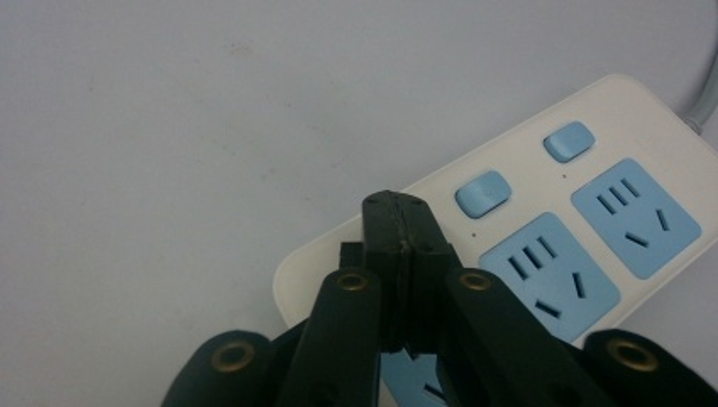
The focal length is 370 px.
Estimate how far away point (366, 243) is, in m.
0.079
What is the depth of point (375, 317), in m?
0.062
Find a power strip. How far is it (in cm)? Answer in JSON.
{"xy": [574, 207], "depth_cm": 12.3}
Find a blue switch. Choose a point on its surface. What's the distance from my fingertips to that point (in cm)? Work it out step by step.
Where the fingertips would meet: pixel (387, 224), depth: about 11.2 cm
Blue switch: pixel (571, 139), depth: about 13.2 cm
Ahead = object depth - fingertip depth = 13.2 - 11.2 = 2.0 cm
Right of the fingertips: about 6.8 cm
Down from the fingertips: about -2.9 cm
Total distance = sqrt(ahead^2 + right^2 + down^2) = sqrt(2.0^2 + 6.8^2 + (-2.9)^2) = 7.7 cm
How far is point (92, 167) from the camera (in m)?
0.146
